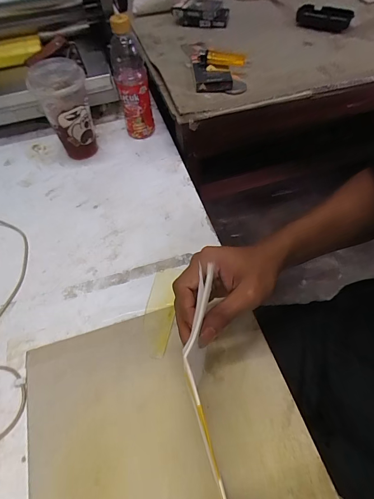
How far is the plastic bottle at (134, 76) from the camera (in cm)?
55.3
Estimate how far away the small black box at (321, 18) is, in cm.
65.5
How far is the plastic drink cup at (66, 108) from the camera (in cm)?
55.2
